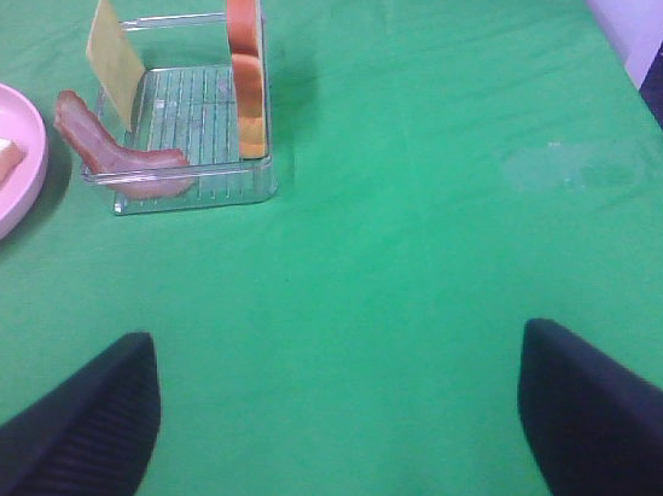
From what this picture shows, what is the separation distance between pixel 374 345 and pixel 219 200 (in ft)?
0.54

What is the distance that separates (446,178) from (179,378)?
0.24 meters

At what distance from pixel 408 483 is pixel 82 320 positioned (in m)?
0.23

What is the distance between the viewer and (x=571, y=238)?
0.43 meters

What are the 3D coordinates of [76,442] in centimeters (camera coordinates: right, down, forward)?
(-3.5, 2.7, 8.7)

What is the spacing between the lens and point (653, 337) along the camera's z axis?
388 mm

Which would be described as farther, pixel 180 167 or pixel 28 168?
pixel 28 168

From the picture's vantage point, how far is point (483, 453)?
349mm

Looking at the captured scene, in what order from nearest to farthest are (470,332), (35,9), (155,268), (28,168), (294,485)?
(294,485) < (470,332) < (155,268) < (28,168) < (35,9)

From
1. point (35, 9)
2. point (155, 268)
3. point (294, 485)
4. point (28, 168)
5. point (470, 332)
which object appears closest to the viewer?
point (294, 485)

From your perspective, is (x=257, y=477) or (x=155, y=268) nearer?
(x=257, y=477)

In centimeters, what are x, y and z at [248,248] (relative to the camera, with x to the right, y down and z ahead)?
(-6.0, 0.0, 43.4)

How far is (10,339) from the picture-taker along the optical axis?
0.40 metres

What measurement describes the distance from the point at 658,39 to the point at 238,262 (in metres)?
0.52

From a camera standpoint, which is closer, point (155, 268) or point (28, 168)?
point (155, 268)

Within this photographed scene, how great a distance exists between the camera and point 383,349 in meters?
0.39

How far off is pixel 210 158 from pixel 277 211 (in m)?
0.08

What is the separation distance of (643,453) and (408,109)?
460 mm

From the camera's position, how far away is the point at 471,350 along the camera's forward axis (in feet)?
1.26

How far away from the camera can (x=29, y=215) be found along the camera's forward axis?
454 millimetres

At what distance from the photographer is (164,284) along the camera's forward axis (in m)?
0.42

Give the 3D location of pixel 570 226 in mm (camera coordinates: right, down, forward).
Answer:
(173, -16, 440)

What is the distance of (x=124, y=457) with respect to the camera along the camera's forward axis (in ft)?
0.34
